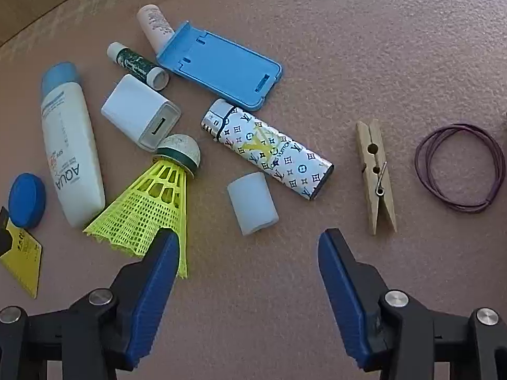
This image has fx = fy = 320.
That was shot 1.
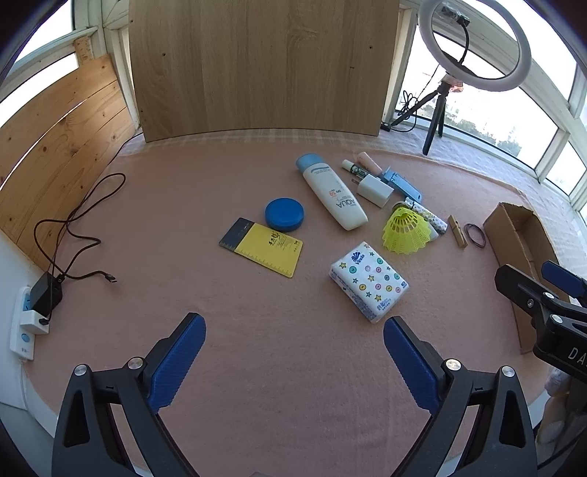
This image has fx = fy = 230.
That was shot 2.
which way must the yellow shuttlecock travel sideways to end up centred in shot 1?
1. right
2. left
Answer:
1. right
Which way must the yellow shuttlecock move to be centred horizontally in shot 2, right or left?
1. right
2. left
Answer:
2. left
